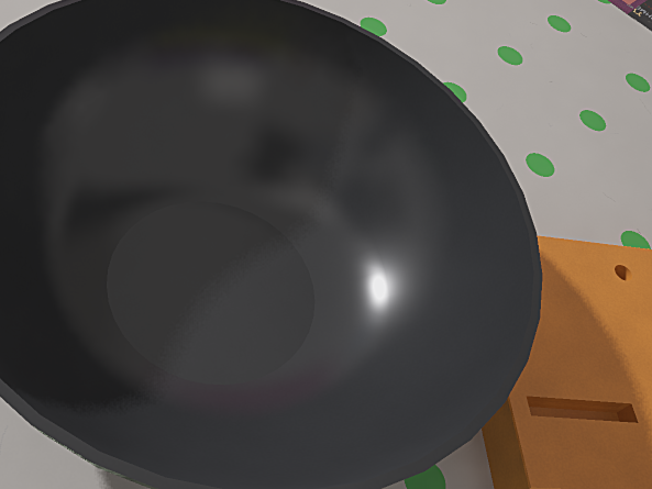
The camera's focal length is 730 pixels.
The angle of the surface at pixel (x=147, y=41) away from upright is 25 degrees.
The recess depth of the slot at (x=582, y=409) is 0.009 m.
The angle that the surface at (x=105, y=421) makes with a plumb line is 43 degrees.
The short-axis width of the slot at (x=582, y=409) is 0.007 m.
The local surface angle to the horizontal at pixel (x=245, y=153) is 37 degrees.
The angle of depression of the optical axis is 51 degrees.
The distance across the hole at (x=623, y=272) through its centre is 0.008 m.
